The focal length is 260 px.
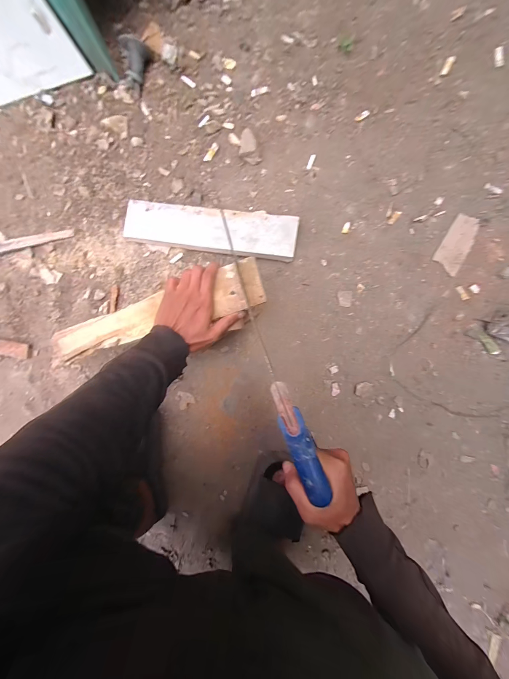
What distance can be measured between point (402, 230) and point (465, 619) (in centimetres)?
76.0

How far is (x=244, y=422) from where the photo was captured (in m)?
0.539

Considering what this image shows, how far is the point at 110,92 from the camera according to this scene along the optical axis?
0.534m

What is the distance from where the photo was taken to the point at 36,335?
1.950 ft

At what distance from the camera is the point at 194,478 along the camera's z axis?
56.5cm

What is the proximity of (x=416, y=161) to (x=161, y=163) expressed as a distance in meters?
0.505

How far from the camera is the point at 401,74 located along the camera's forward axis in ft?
1.529

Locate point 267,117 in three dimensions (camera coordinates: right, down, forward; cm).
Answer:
(2.6, -43.9, 50.6)

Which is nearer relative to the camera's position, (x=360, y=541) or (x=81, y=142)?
(x=360, y=541)

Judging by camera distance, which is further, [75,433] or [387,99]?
[387,99]

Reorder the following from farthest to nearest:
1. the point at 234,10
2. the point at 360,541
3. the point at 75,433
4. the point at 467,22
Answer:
the point at 234,10, the point at 467,22, the point at 360,541, the point at 75,433

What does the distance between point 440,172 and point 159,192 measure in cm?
54.9

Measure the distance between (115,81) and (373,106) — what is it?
52.1 cm

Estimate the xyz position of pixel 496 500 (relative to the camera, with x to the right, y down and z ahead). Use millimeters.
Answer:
(454, 302, 479)

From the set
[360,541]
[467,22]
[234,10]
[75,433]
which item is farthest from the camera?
[234,10]

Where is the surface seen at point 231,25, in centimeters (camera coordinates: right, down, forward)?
(-4.5, -62.0, 50.5)

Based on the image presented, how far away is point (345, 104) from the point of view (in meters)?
0.487

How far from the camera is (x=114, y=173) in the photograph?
54.5 cm

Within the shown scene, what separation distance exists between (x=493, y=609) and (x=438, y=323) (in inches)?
21.90

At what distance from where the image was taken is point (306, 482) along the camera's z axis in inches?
11.23

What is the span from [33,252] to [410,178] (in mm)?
806

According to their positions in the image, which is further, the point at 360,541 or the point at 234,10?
the point at 234,10

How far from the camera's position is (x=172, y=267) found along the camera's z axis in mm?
535
